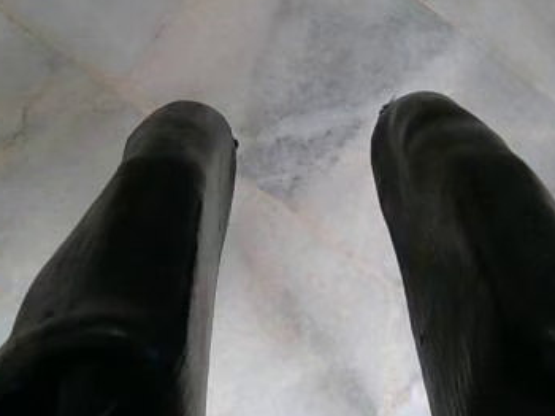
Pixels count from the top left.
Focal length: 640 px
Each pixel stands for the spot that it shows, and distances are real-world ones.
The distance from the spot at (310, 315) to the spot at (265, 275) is 6 cm.
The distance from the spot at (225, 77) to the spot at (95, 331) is 58 cm.
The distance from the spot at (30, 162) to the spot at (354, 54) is 34 cm.
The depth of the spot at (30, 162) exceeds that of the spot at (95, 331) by 56 cm.
